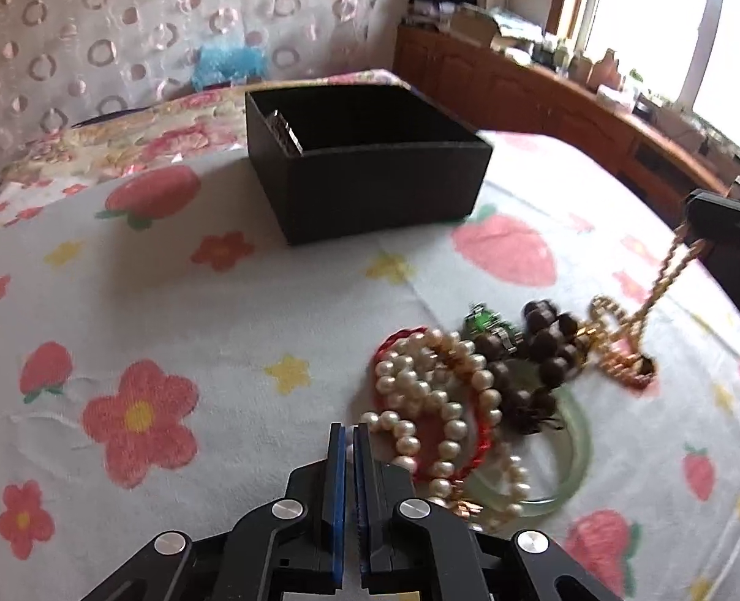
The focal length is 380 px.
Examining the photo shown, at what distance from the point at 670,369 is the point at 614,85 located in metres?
1.591

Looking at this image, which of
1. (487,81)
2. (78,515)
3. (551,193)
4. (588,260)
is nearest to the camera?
(78,515)

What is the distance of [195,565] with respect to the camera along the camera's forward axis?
58mm

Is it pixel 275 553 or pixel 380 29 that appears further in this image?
pixel 380 29

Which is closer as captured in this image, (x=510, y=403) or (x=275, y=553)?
(x=275, y=553)

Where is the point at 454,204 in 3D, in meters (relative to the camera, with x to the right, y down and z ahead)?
(0.054, -0.062, 0.232)

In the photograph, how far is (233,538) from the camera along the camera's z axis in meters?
0.062

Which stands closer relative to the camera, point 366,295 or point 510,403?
point 510,403

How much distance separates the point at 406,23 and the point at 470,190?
2.218 metres

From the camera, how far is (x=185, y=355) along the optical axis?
15.0 cm

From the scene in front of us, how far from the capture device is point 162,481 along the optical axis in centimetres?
11.1

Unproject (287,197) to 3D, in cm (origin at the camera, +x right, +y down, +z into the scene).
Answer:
(-4.1, -5.2, 18.3)

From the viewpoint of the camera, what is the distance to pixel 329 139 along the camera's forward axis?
0.280 metres

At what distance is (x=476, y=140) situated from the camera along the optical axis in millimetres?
219

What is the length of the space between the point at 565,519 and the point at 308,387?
12.2 cm

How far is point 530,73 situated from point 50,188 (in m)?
1.695

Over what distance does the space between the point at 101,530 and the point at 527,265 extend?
26.0cm

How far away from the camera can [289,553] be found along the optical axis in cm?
6.4

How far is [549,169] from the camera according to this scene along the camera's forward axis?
34.5cm

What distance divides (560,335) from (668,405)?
4.07 inches

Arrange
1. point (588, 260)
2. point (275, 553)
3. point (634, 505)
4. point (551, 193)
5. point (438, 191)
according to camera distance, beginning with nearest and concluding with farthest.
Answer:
1. point (275, 553)
2. point (634, 505)
3. point (438, 191)
4. point (588, 260)
5. point (551, 193)

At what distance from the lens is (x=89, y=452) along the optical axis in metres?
0.111

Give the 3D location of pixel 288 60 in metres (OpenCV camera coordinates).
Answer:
(-0.410, -1.307, 1.701)
